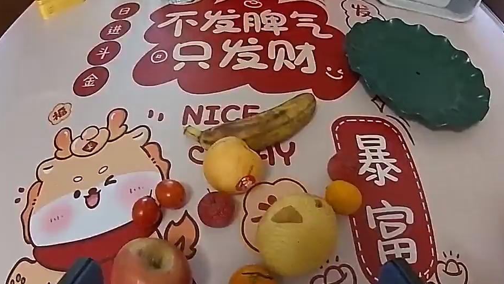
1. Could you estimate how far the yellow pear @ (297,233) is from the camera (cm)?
The yellow pear @ (297,233) sits about 25.0 cm away.
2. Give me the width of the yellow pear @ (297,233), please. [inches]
Maybe 2.6 in.
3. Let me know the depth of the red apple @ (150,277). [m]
Its depth is about 0.233 m.
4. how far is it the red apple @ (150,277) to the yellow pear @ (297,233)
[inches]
Straight line: 4.6 in.
